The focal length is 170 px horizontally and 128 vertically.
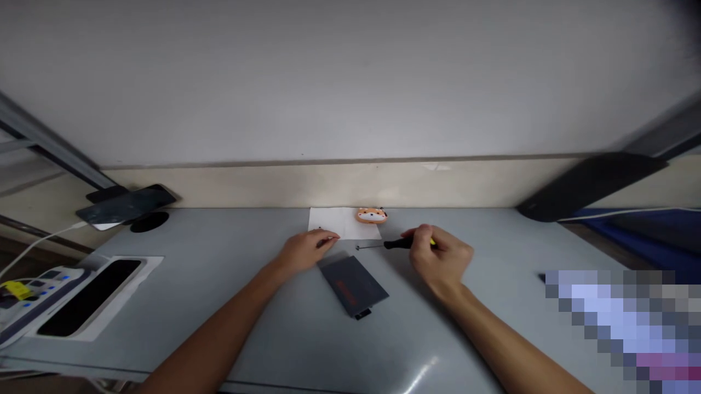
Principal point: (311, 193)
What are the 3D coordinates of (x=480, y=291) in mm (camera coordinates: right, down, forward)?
(397, 304, 401)

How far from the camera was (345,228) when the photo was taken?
410 millimetres

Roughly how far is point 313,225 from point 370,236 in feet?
0.453

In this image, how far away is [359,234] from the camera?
39.4cm

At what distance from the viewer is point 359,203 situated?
44.4cm

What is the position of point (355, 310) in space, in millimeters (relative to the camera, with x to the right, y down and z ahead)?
(67, 239, 263)

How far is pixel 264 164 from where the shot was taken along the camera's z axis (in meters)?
0.391

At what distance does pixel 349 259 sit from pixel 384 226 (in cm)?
14.5

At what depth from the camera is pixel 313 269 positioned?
0.332 m

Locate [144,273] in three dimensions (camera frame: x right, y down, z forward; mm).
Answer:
(-347, 220, 354)

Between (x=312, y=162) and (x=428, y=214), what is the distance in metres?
0.344

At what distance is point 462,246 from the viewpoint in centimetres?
23.4

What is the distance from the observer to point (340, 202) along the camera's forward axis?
17.55 inches

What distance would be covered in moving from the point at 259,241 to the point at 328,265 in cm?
17.8

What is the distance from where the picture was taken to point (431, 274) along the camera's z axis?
0.795 ft

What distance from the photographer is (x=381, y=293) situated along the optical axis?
0.898 ft
